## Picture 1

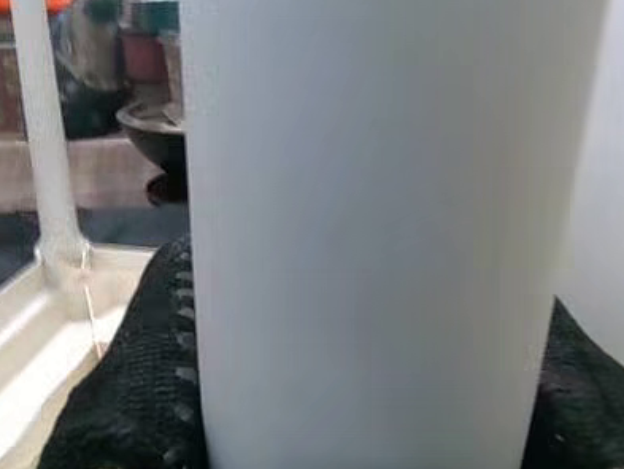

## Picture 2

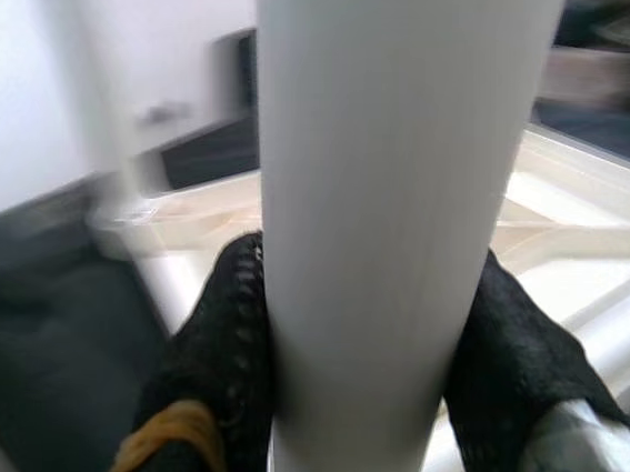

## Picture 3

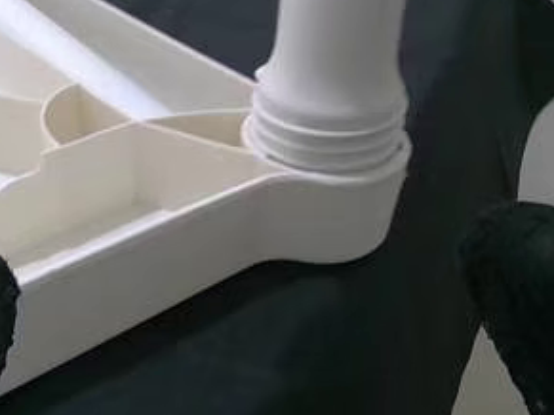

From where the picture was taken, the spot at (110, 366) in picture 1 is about 63 millimeters away.
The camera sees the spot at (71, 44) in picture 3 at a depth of 326 millimeters.
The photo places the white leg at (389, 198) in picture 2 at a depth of 53 millimeters.
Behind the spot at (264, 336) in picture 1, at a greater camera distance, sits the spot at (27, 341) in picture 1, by 359 millimeters.
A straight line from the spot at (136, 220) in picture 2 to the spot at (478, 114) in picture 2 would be 361 millimeters long.
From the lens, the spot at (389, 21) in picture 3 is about 249 millimeters away.
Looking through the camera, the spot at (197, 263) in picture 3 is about 250 millimeters away.
